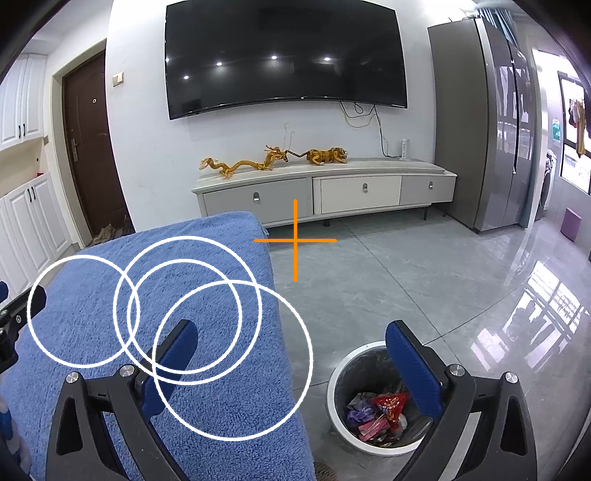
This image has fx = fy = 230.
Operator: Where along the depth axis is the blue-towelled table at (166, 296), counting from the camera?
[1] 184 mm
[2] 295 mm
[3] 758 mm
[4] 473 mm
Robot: 2
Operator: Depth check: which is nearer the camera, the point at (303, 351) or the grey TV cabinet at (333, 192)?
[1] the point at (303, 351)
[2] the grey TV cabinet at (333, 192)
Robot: 1
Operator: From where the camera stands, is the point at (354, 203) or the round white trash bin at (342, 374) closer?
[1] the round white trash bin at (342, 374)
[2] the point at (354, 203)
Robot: 1
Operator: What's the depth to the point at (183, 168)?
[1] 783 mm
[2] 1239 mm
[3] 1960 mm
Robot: 2
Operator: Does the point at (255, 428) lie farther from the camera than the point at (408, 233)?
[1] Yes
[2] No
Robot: 2
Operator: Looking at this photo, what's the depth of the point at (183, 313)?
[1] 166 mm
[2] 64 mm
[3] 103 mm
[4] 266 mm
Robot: 4
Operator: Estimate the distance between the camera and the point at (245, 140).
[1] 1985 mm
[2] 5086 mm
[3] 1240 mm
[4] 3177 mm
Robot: 3
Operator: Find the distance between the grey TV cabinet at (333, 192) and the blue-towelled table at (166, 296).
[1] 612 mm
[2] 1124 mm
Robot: 2
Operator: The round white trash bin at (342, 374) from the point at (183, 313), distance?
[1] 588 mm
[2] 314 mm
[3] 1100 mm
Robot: 2
